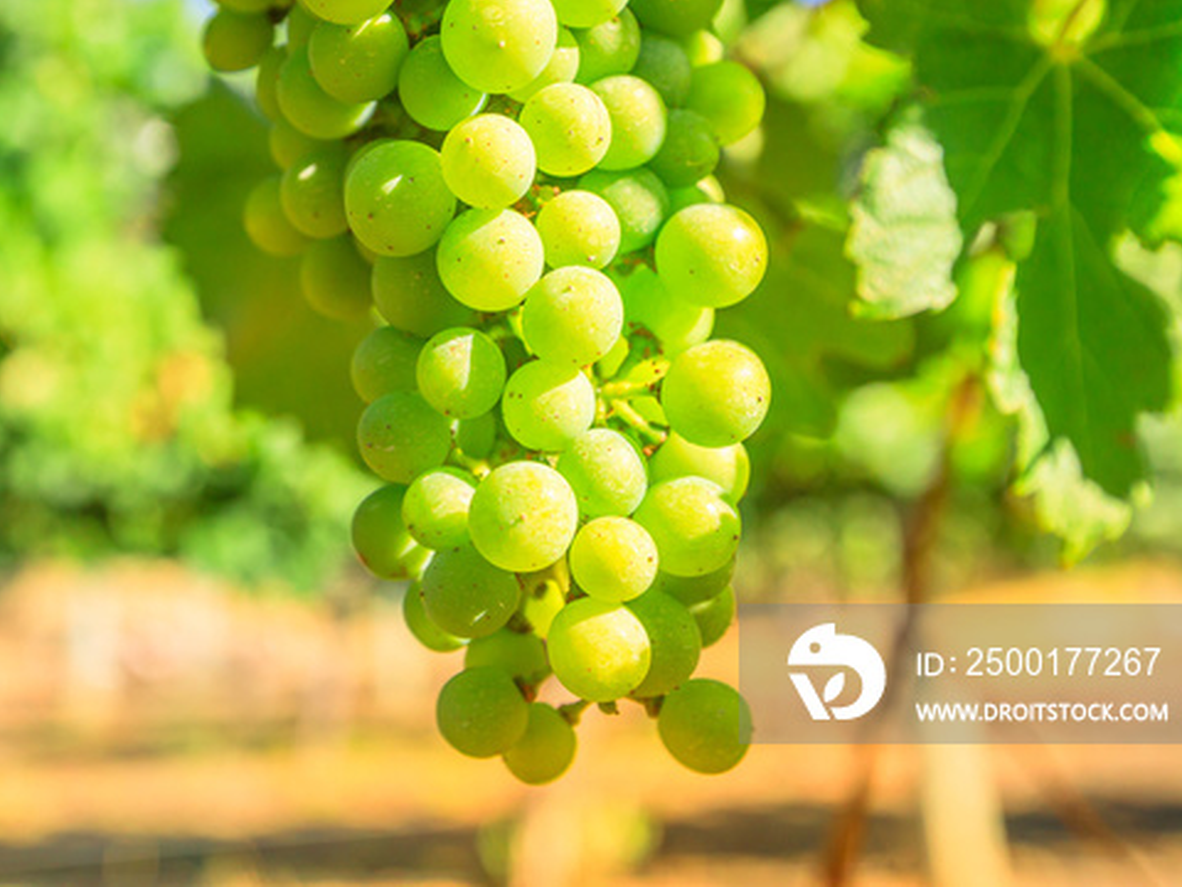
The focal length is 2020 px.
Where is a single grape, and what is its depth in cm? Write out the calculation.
Location: (715, 392)
Edges: (673, 427), (757, 358)
Size in the image = sqrt((757 - 673)^2 + (427 - 358)^2) = 109 px
Actual size: about 1.5 cm
Distance from the camera = focal length * actual size / size in the image = 2020 * 1.5 / 109 = 27.8 cm
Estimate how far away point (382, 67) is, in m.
0.297
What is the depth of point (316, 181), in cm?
31.7
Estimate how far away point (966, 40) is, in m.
0.384
